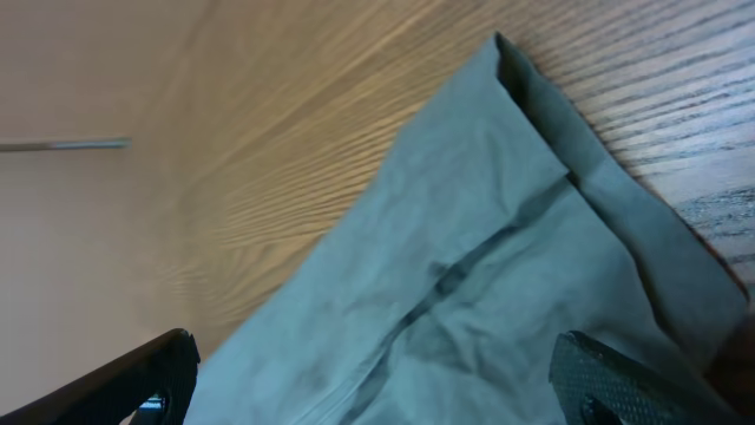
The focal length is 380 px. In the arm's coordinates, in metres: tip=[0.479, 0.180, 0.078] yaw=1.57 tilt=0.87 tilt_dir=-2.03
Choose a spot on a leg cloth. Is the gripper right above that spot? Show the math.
Leg cloth: at (472, 272)
Where the gripper would land: (511, 295)
Gap right in the image ≈ -0.016 m
Gap up in the image ≈ 0.007 m
Image right, in the arm's axes = (cos(yaw), sin(yaw)) = (cos(1.57), sin(1.57)) = (0.001, 1.000)
Image up, in the arm's axes = (-sin(yaw), cos(yaw)) = (-1.000, 0.001)
Move = gap right * image right + gap up * image up = -0.016 * (0.001, 1.000) + 0.007 * (-1.000, 0.001) = (-0.007, -0.016) m
Goal = tip + move = (0.479, 0.180) + (-0.007, -0.016) = (0.472, 0.164) m
Distance to move = sqrt((-0.007)^2 + (-0.016)^2) = 0.017 m
Lined up (within 0.02 m)? 0.017 < 0.02, so yes
